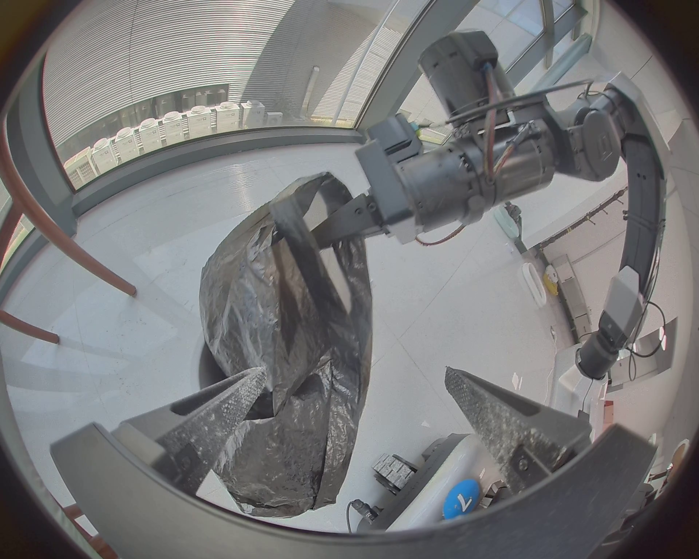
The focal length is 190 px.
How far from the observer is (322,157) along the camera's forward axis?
2.705 ft

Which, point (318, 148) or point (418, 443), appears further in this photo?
point (318, 148)

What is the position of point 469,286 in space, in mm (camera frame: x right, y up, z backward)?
(613, -36, -868)

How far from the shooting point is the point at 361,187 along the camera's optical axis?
2.742 ft

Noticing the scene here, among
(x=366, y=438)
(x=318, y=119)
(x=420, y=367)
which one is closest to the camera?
(x=366, y=438)

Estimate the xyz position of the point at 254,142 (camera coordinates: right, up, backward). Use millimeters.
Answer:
(-393, 572, -631)

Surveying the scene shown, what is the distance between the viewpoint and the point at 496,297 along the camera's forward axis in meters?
0.954

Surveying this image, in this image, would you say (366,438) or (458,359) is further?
(458,359)

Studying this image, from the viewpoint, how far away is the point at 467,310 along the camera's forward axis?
78.3 centimetres

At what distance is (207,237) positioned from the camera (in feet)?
1.560

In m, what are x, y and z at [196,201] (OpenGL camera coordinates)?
(-0.512, 0.265, -0.502)

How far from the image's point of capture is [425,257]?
82.8cm

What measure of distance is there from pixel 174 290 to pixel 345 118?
1.136m

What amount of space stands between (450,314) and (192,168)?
119.4 centimetres

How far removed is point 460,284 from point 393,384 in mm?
600

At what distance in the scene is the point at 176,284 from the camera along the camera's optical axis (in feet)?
1.274

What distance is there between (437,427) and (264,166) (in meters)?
1.166

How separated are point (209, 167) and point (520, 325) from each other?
1.869 metres

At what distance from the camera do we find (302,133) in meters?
0.754

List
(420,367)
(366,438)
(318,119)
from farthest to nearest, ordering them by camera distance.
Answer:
(318,119)
(420,367)
(366,438)

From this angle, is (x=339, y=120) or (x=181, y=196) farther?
(x=339, y=120)

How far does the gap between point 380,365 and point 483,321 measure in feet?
2.056

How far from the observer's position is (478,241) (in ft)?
3.792
